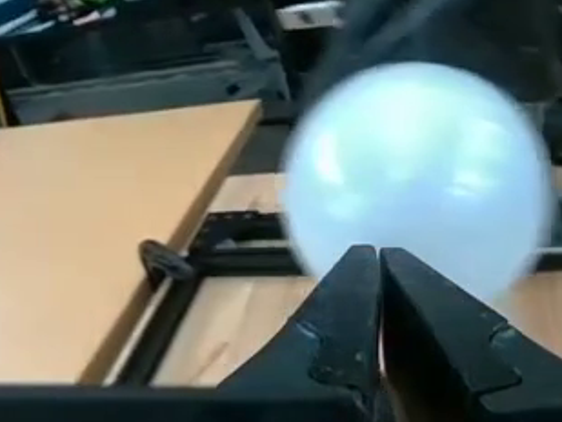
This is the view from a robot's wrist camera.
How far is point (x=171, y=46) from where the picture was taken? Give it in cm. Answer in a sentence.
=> Point (x=171, y=46) has a depth from the camera of 315.2 cm.
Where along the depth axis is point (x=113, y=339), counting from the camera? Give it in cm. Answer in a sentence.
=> The depth of point (x=113, y=339) is 54.4 cm.
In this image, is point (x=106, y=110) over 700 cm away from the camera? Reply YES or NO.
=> NO
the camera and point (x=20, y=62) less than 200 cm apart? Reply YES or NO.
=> NO
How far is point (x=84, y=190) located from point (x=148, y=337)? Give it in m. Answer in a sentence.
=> The estimated distance from point (x=148, y=337) to point (x=84, y=190) is 0.343 m.
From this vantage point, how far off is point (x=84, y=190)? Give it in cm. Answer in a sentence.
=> Measured from the camera, point (x=84, y=190) is 78.7 cm away.
